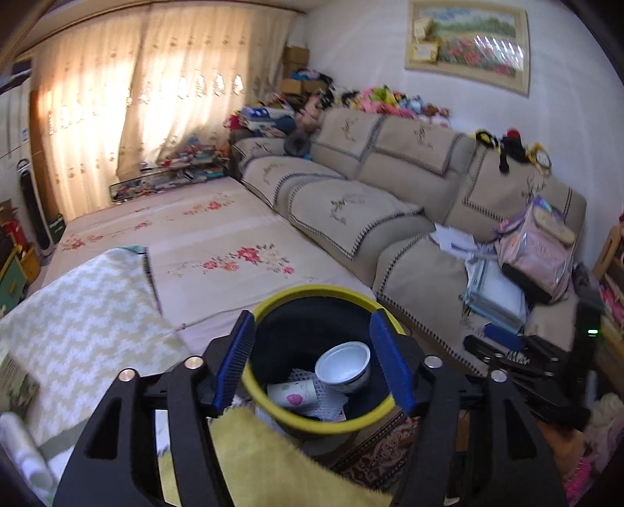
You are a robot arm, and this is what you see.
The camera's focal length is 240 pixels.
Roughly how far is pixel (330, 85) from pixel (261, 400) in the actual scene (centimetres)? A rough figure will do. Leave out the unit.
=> 253
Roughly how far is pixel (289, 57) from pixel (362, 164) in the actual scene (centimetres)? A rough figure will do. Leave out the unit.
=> 174
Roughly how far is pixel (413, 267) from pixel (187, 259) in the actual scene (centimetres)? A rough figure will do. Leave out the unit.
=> 107
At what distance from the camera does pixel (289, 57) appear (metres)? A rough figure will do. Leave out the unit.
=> 2.01
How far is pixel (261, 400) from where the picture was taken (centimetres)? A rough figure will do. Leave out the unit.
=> 22
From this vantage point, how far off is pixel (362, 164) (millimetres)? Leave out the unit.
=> 1623
